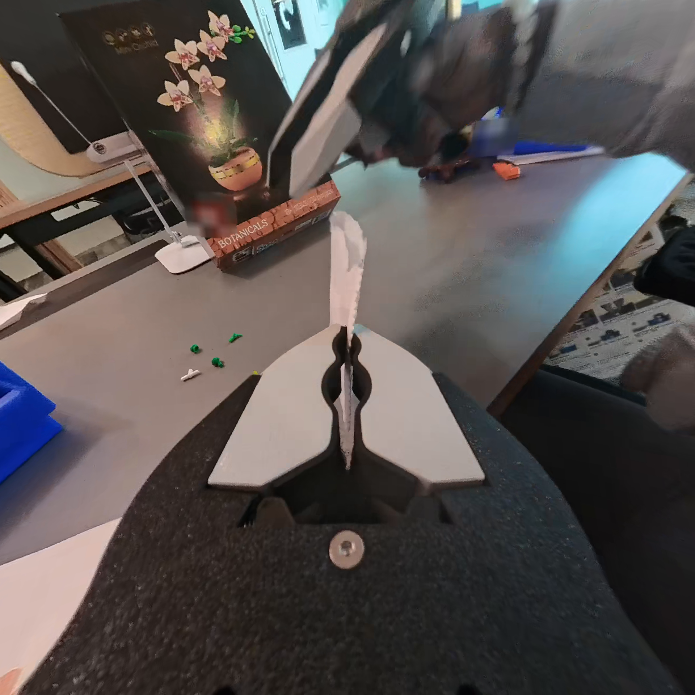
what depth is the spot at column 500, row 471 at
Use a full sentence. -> The spot at column 500, row 471 lies at roughly 2.6 in from the camera.
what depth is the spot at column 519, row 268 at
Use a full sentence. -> The spot at column 519, row 268 lies at roughly 10.0 in from the camera.
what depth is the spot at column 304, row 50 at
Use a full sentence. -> The spot at column 304, row 50 lies at roughly 166.1 in from the camera.
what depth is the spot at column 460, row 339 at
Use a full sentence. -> The spot at column 460, row 339 lies at roughly 8.3 in from the camera.
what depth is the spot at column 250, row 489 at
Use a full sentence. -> The spot at column 250, row 489 lies at roughly 2.5 in from the camera.
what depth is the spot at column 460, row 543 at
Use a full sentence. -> The spot at column 460, row 543 lies at roughly 2.0 in from the camera.
